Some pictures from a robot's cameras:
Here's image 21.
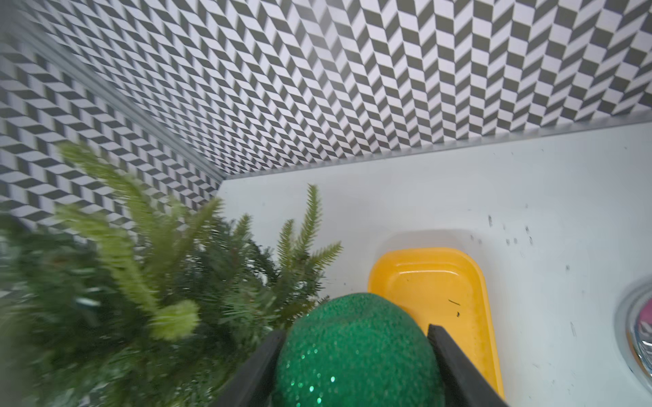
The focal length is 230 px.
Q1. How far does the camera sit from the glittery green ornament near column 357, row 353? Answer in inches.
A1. 2.6 inches.

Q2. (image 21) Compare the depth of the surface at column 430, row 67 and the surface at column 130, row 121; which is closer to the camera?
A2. The surface at column 430, row 67.

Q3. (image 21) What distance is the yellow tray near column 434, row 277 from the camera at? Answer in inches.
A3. 15.0 inches.

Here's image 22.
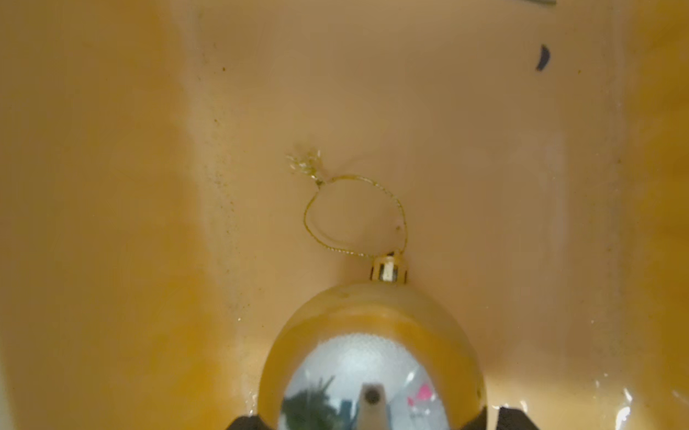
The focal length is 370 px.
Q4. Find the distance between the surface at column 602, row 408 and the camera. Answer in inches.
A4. 4.6 inches.

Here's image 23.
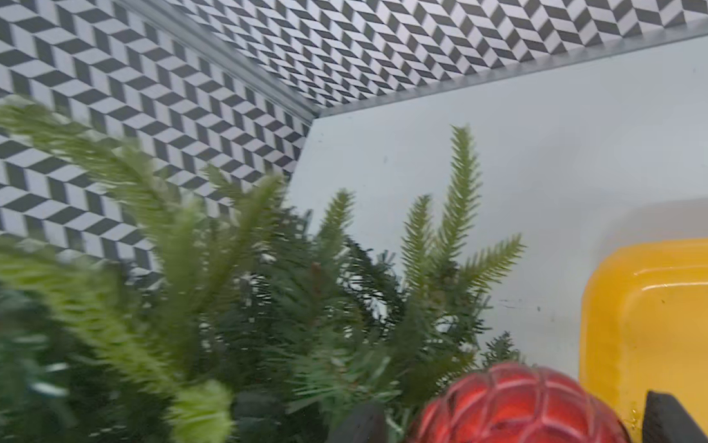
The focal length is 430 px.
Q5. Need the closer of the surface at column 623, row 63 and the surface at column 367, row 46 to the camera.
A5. The surface at column 623, row 63.

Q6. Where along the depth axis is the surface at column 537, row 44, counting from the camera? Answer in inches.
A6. 19.1 inches.

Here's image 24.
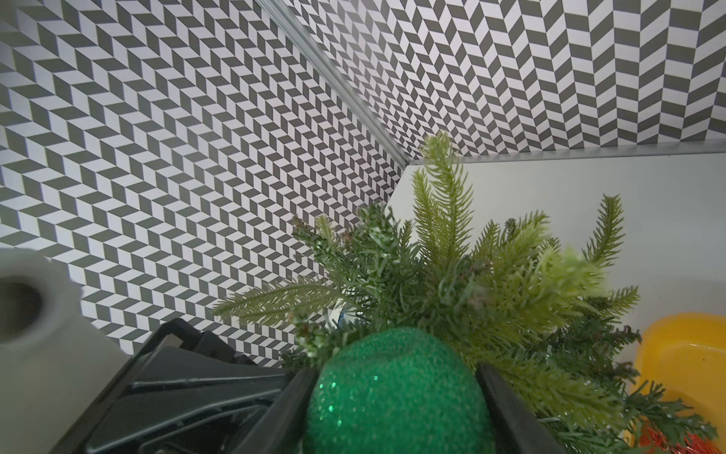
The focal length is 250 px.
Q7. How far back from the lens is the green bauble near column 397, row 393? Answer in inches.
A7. 2.6 inches.

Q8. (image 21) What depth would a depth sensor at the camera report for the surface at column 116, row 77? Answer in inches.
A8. 21.5 inches.

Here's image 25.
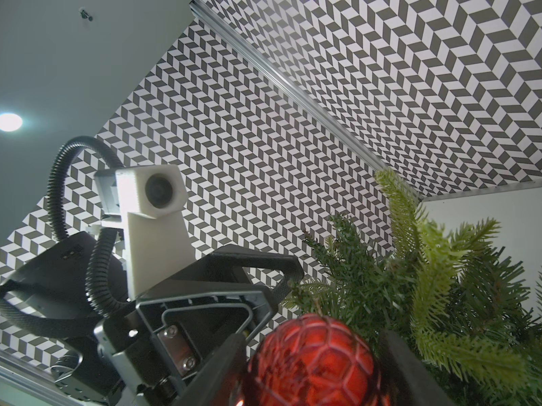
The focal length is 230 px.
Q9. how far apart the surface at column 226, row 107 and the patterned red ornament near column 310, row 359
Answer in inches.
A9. 30.1 inches.

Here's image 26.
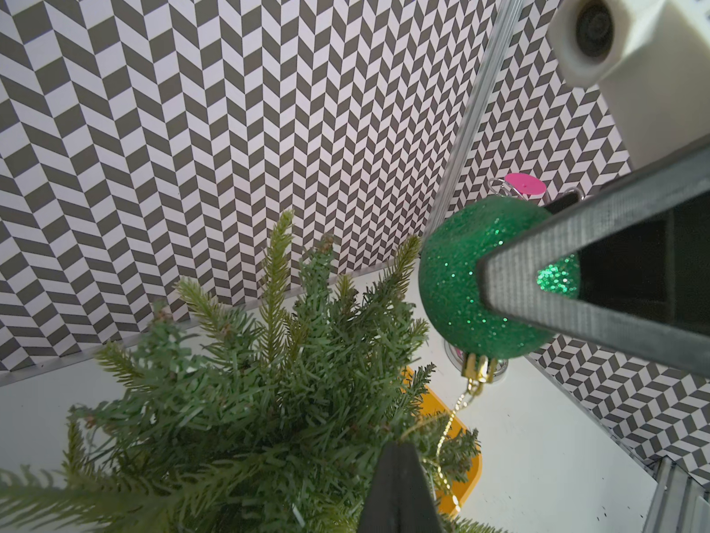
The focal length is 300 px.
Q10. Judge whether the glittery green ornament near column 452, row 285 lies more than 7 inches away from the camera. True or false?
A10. False.

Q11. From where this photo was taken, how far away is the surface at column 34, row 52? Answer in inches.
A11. 12.5 inches.

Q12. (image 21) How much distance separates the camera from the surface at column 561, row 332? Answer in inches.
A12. 11.7 inches.

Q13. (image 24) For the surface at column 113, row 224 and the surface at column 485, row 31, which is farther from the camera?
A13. The surface at column 113, row 224.

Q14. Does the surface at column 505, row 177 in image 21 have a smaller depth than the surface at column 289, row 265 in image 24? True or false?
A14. True.

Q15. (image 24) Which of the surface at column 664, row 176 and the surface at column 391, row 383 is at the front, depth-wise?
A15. The surface at column 391, row 383.

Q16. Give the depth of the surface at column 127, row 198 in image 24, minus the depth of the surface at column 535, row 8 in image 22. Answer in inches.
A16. 14.8 inches.

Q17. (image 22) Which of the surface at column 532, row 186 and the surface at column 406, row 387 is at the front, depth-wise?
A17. The surface at column 406, row 387.

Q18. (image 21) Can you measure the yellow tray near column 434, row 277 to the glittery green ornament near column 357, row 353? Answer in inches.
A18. 14.1 inches.

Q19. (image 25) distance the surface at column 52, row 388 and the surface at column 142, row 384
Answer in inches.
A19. 30.3 inches.

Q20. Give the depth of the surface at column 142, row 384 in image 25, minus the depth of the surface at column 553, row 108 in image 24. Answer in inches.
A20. -11.3 inches.

